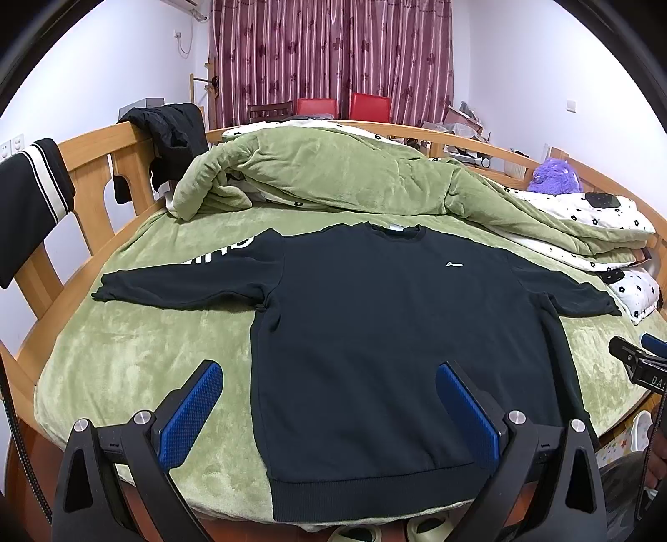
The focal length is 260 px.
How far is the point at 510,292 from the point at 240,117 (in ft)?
8.400

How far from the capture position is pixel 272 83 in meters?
1.755

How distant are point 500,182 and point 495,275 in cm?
100.5

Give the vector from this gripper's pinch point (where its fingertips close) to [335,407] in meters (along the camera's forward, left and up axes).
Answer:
(0.150, -0.007, -0.104)

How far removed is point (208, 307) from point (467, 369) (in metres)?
0.436

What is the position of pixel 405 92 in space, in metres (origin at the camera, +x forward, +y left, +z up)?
(1.855, -0.731, 1.903)

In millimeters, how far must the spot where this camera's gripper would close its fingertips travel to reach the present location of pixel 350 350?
227

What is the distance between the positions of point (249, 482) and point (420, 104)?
111.93 inches

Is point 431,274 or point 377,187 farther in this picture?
point 377,187

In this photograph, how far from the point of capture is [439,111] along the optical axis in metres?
1.959

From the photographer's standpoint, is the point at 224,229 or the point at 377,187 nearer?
the point at 224,229

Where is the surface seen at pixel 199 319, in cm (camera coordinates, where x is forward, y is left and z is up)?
(40.0, 22.3, -5.1)

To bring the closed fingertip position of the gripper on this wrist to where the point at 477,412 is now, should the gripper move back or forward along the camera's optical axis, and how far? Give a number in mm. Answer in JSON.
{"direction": "back", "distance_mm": 59}

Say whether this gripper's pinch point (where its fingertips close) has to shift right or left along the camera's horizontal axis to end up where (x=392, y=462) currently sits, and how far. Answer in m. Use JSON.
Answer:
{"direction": "right", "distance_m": 0.068}

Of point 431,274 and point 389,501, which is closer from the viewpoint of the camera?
point 389,501

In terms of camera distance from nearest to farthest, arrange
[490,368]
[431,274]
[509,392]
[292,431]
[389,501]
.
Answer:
1. [389,501]
2. [292,431]
3. [509,392]
4. [490,368]
5. [431,274]

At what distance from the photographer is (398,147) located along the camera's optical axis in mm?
887

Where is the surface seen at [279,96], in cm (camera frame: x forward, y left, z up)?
(184.4, 46.3, 178.8)

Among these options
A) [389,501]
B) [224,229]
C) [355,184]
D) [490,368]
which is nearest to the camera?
[389,501]

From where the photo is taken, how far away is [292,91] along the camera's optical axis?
182.2 cm

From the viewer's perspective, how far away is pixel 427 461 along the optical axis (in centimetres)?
22.3

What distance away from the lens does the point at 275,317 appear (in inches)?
15.30

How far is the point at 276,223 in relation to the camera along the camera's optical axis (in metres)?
0.692

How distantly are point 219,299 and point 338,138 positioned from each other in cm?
69.6

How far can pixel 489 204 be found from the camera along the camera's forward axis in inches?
26.92

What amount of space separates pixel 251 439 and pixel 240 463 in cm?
3.4

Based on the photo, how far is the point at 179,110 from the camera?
69.7cm
